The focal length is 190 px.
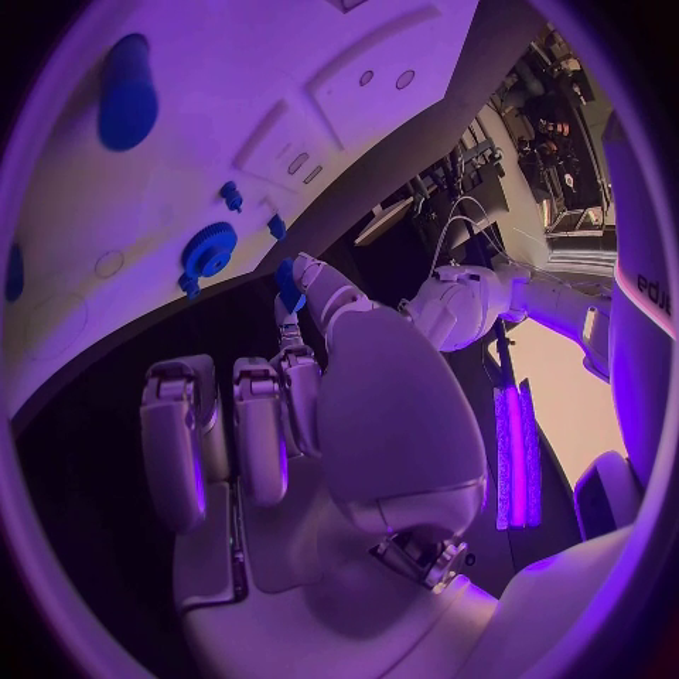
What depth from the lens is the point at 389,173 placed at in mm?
357

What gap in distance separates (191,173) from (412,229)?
2.590m

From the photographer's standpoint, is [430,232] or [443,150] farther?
[430,232]

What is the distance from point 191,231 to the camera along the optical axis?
130mm

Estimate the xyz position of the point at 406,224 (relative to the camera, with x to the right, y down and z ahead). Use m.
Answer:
(0.931, -1.195, 2.190)

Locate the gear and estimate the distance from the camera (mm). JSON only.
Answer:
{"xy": [210, 252], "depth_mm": 157}

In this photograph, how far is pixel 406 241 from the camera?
7.430 feet

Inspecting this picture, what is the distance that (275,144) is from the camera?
0.112 m

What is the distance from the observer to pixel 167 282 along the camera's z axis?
0.152 metres

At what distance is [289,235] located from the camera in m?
0.341

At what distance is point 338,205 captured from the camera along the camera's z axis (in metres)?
0.366

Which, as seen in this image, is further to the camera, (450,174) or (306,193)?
(450,174)

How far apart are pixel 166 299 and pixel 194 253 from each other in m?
0.080

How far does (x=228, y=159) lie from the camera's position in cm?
10.1

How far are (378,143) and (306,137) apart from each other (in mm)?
154

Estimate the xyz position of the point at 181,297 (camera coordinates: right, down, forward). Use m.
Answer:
(-0.217, -0.048, 0.218)

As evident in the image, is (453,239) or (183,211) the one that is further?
(453,239)

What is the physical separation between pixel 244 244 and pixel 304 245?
0.263 meters
